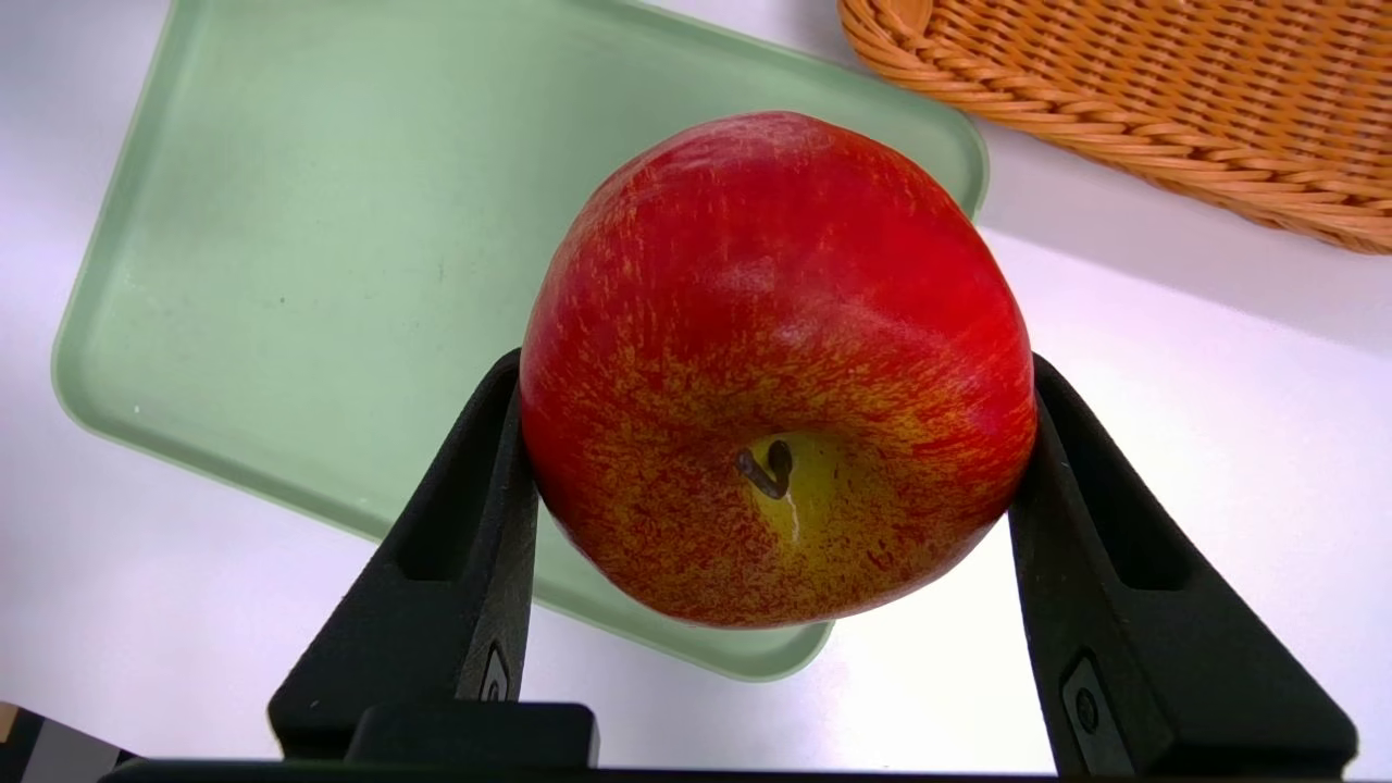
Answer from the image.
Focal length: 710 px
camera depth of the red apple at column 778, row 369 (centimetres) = 7.8
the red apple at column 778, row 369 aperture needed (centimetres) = 6.5
